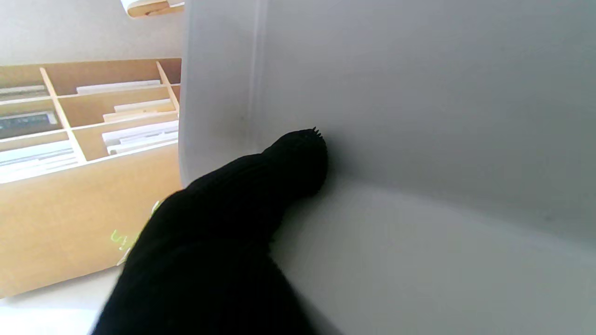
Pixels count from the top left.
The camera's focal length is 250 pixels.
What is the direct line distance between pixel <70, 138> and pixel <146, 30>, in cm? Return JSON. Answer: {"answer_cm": 15.0}
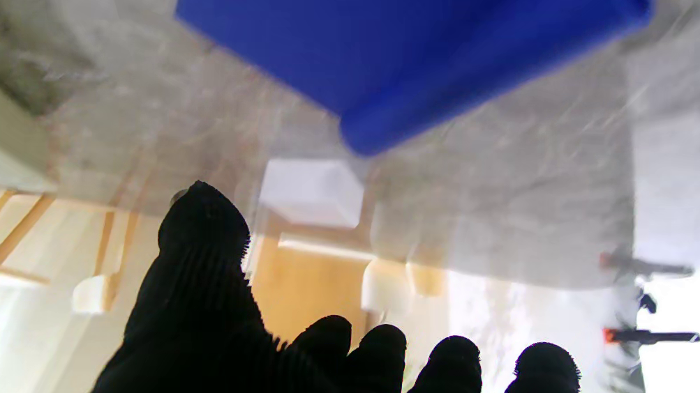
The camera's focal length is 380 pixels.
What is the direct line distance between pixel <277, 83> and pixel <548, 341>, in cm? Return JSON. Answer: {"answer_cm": 53.0}
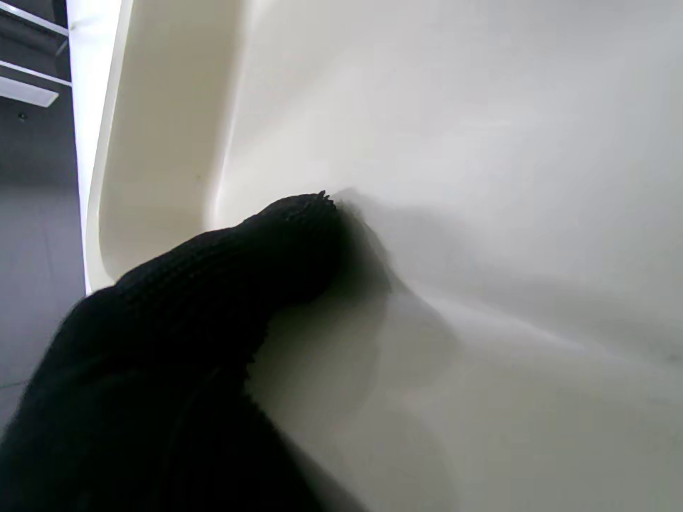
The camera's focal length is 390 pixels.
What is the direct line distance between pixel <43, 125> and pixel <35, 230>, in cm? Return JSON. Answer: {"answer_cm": 97.1}
